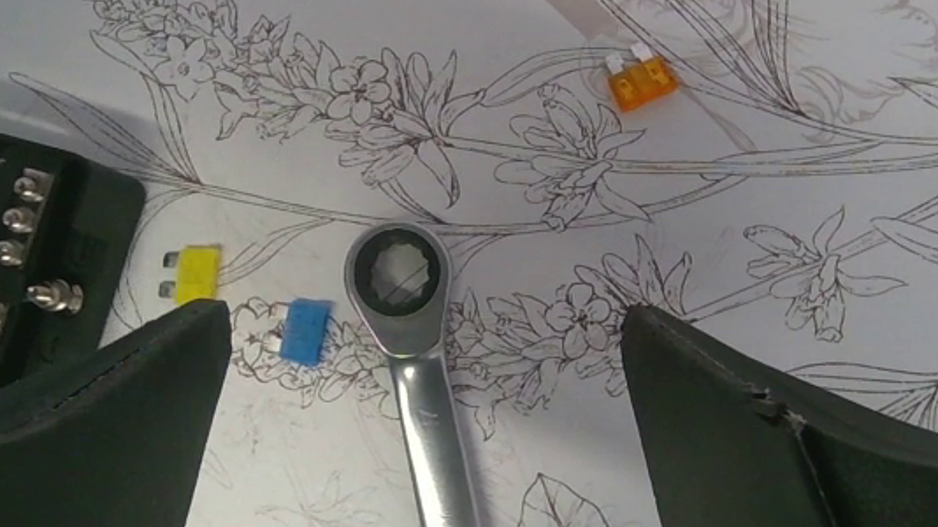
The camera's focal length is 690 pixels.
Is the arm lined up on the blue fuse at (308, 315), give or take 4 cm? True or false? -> false
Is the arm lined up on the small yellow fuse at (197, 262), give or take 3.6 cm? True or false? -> false
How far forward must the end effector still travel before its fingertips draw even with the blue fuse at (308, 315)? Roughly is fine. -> 4 cm
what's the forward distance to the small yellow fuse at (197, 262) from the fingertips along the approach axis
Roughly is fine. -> 5 cm
